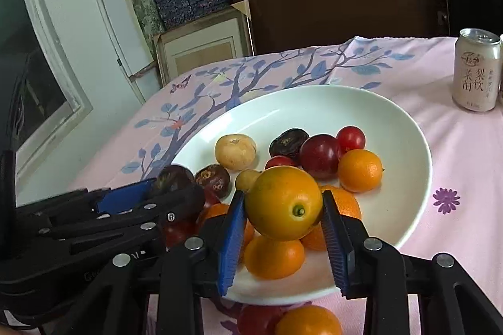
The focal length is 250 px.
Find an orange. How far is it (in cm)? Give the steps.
Location: (359, 166)
Edge pixels: (360, 149), (360, 192)
Size in pixels = 192 − 149 = 43 px
Physical size ≈ 3.4 cm
Distance = focal length × physical size / size in pixels = 250 × 3.4 / 43 = 19.8 cm
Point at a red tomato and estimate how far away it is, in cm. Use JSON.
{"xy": [350, 137], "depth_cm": 22.3}
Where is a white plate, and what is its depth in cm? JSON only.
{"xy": [393, 208], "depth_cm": 17.0}
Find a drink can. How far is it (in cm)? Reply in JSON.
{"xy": [477, 48], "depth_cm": 19.4}
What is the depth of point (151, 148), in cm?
36.6
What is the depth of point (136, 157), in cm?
35.5
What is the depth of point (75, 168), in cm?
91.5
